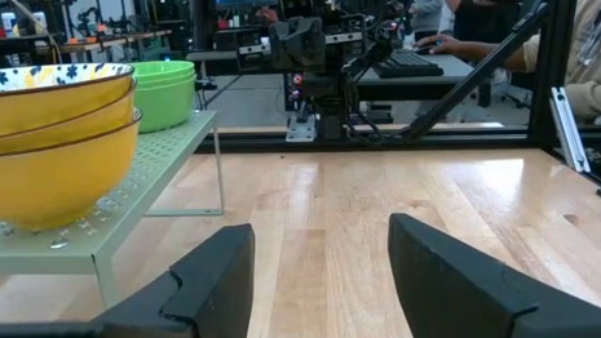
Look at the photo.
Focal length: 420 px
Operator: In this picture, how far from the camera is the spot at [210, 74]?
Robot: about 118.2 centimeters
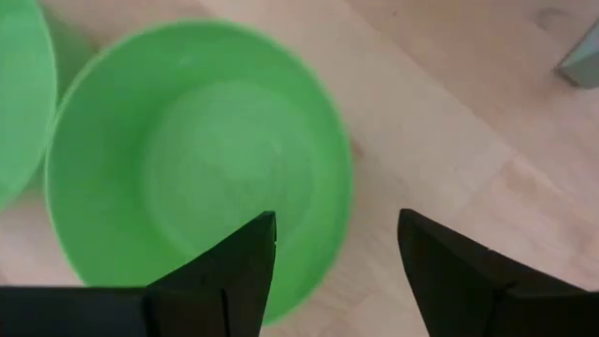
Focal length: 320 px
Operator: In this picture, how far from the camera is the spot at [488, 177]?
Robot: about 14.0 centimeters
